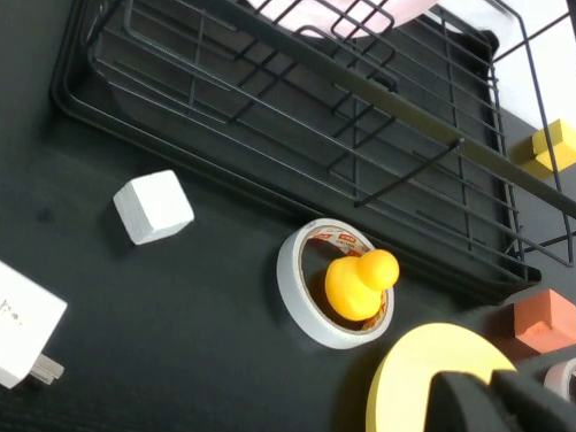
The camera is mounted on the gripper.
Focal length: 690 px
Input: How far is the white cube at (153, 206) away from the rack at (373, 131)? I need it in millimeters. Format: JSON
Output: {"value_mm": 267}
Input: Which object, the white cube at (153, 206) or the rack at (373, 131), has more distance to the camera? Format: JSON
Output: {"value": "rack"}
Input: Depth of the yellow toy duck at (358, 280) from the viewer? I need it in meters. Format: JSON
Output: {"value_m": 0.491}
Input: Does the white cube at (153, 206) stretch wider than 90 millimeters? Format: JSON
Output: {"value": false}
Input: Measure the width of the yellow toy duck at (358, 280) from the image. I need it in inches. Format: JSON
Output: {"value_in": 1.9}
